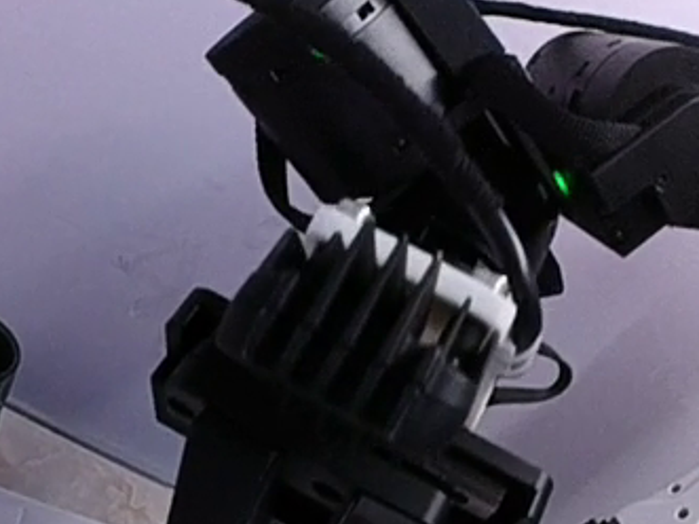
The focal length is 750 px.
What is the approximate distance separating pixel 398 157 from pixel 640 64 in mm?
83

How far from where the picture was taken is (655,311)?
541 mm

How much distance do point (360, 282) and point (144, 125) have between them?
42.7cm

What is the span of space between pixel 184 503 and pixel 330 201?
101mm

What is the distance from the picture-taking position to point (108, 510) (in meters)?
0.422

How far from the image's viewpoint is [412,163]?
0.698 ft

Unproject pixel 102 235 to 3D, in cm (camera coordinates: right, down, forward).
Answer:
(-17.8, -2.1, 52.1)

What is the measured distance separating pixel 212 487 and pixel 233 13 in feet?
1.285

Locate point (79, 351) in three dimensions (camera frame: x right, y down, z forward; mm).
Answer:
(-206, 66, 542)

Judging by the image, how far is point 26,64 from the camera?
489mm

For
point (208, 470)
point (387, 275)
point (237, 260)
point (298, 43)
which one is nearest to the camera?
point (387, 275)

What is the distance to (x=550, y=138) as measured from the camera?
209 mm

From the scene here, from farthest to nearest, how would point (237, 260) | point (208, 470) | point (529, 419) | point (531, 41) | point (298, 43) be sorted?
point (529, 419) → point (237, 260) → point (531, 41) → point (298, 43) → point (208, 470)

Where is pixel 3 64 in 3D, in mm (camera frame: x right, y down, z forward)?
(-246, -148, 488)

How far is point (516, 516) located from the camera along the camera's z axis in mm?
166

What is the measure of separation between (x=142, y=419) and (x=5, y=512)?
21.6 centimetres

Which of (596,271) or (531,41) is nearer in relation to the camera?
(531,41)

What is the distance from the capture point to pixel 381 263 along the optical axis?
11.3 cm

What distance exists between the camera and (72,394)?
1.803 ft

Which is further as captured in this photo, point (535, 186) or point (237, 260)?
point (237, 260)

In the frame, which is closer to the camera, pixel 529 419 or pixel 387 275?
pixel 387 275

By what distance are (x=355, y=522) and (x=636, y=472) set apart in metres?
0.504

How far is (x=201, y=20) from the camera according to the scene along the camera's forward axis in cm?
48.3
